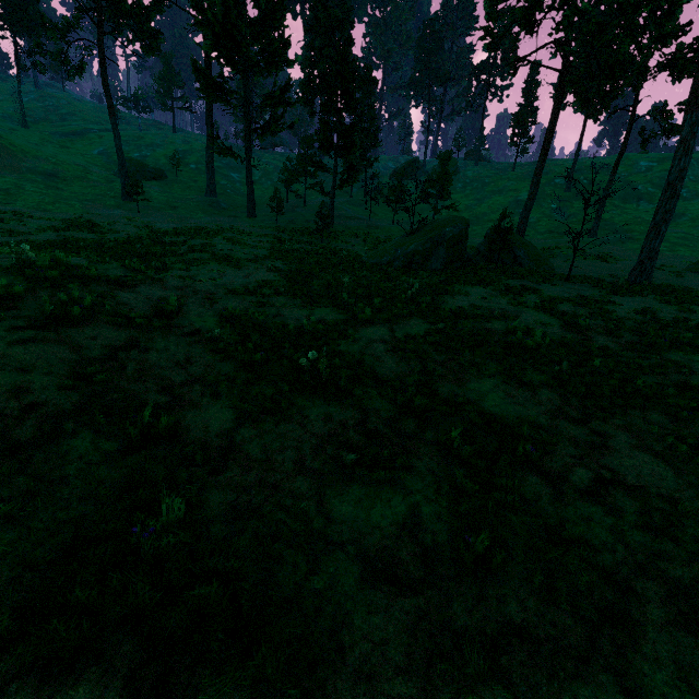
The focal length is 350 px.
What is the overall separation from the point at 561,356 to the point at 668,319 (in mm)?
7877

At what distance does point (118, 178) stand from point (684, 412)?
5848 centimetres

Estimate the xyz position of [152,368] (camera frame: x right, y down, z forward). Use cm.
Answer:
(-372, 36, 659)

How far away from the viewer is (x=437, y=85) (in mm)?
64062

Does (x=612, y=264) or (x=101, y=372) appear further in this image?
(x=612, y=264)

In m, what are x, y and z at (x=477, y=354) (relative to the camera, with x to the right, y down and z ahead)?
(3.27, 0.13, 8.91)

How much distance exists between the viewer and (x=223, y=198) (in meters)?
47.4

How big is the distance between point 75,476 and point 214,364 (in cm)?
360

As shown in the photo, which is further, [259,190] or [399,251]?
[259,190]

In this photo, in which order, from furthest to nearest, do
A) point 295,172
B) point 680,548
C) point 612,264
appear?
point 295,172 > point 612,264 > point 680,548

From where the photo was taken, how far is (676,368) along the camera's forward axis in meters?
8.77

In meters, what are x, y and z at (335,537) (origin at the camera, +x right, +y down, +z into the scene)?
(-0.15, 2.09, 3.88)

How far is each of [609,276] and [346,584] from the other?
26.9 meters

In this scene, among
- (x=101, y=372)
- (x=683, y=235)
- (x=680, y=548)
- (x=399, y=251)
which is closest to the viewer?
(x=680, y=548)

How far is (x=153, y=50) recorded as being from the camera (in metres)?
34.0

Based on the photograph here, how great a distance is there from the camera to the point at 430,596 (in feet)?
11.0

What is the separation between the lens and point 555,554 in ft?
12.4

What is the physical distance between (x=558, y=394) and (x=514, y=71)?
31369 millimetres

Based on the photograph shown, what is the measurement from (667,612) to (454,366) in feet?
17.7

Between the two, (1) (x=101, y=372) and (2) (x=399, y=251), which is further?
(2) (x=399, y=251)

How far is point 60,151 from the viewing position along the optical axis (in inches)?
2004

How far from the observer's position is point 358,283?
16.7 meters

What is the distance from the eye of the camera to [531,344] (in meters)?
9.38
